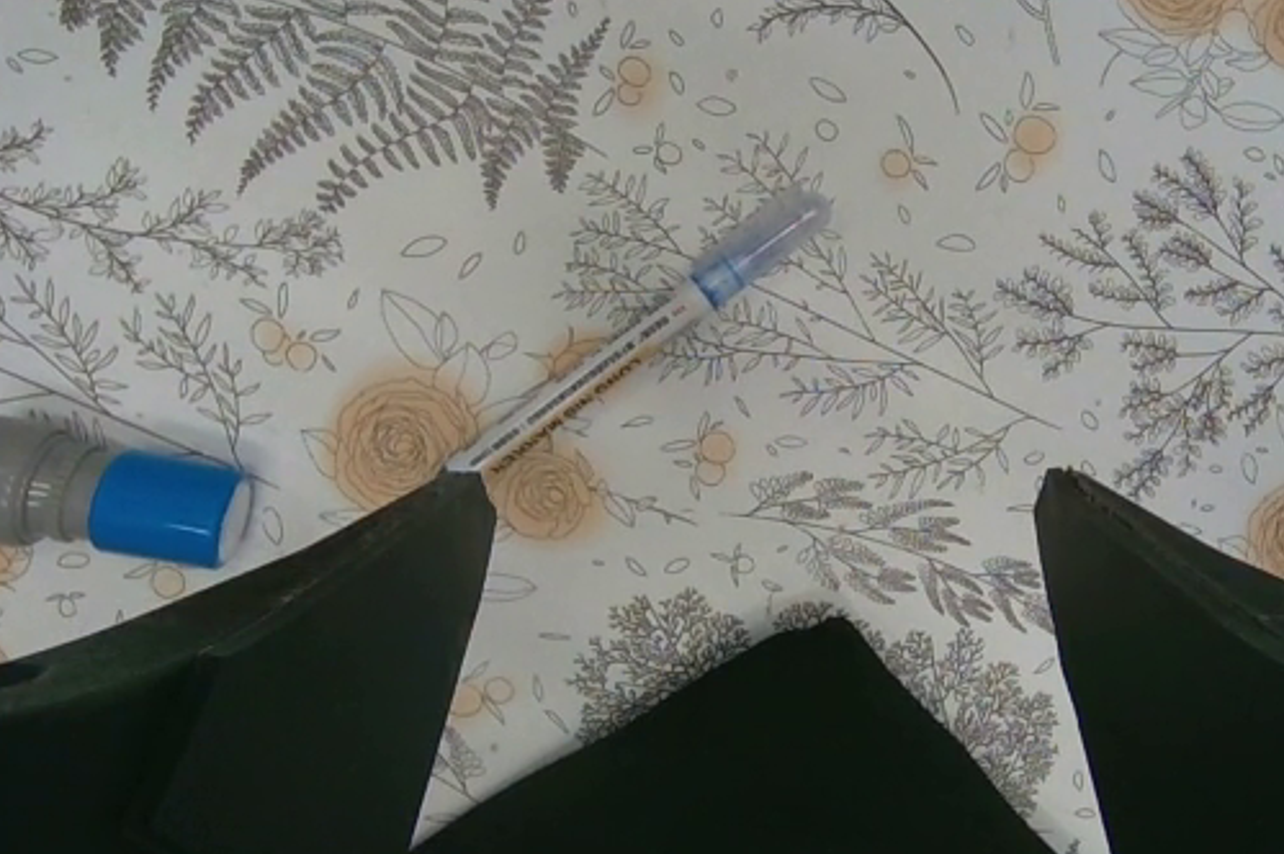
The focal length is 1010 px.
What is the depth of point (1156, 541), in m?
0.111
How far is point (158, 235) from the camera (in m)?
0.272
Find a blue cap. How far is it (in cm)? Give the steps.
Location: (165, 508)
Opposite edges: (160, 559), (177, 458)
Size in pixels = √((177 - 160)² + (559 - 458)²) = 102 px
True size ≈ 2.6 cm
Distance from the camera = focal length · true size / size in pixels = 1010 · 2.6 / 102 = 25.7 cm
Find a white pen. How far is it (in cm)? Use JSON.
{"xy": [773, 235], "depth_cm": 28.4}
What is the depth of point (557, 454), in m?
0.293
